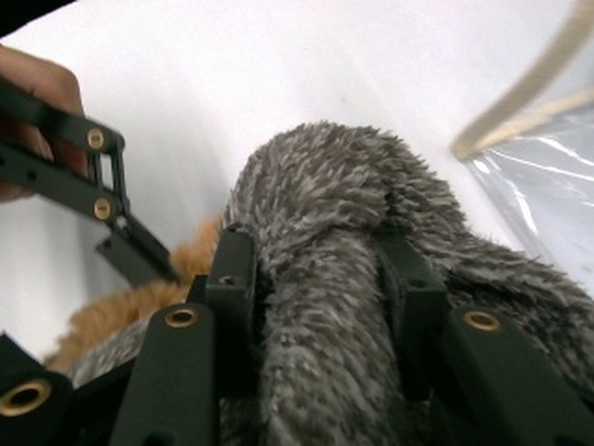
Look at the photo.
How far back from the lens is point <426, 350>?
Depth: 7.3 cm.
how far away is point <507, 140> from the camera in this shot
It's roughly 23.2 cm from the lens.
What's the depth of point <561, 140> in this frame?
Estimated at 22.8 cm.
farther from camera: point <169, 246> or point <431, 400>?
Point <169, 246> sits farther back.
